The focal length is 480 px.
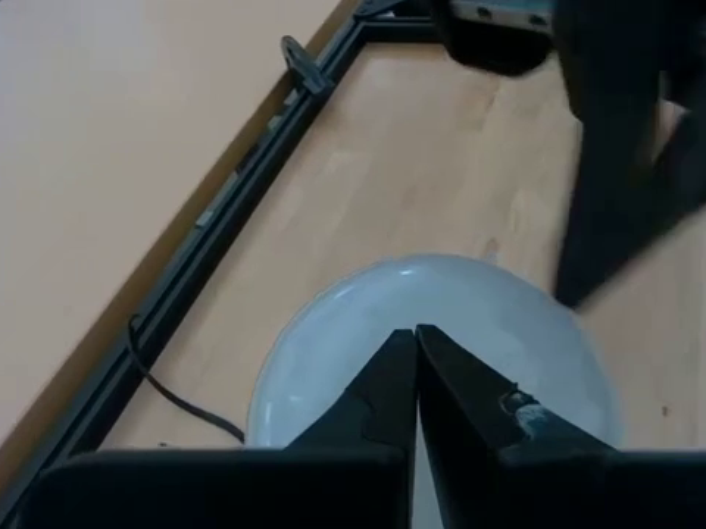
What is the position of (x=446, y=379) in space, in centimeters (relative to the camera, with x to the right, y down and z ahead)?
(1.5, 1.9, 7.8)

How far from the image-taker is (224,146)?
45.5 cm

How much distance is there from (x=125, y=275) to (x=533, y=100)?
1.240 feet

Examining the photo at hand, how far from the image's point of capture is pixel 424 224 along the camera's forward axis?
14.33 inches

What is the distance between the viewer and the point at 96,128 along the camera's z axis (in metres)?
0.525

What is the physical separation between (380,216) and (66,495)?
34.9cm

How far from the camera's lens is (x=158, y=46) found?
0.593m

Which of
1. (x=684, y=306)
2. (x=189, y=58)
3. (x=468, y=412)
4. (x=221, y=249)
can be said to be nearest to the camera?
(x=468, y=412)

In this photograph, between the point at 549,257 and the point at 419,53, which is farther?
the point at 419,53

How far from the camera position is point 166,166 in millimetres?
460

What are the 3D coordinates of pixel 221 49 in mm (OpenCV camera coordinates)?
(-151, -248, 554)

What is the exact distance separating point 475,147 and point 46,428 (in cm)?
38.9

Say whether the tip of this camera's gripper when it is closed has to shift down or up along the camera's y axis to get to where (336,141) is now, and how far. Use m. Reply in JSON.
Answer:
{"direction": "up", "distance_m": 0.133}

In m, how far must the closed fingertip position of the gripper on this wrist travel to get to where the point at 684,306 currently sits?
0.259

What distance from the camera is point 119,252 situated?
415 mm

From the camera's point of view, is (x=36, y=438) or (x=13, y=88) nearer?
(x=36, y=438)

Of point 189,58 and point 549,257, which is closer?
point 549,257

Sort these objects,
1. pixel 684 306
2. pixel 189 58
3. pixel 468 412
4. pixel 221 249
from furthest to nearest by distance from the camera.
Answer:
pixel 189 58 → pixel 221 249 → pixel 684 306 → pixel 468 412

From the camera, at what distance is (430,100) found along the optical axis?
1.449ft

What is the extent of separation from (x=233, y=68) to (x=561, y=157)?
359 millimetres

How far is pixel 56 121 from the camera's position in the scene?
555 mm

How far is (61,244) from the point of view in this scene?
1.437ft

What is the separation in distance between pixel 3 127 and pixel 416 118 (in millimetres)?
495

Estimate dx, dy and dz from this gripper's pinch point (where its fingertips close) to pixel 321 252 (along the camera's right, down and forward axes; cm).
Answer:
(-3.9, -3.0, 26.2)

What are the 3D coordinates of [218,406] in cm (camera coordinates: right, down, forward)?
(-8.8, 9.3, 31.5)

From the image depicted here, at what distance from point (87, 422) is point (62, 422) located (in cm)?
1.7

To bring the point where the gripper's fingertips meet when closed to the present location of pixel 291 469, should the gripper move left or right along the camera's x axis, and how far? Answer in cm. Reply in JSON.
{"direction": "left", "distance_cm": 1.9}
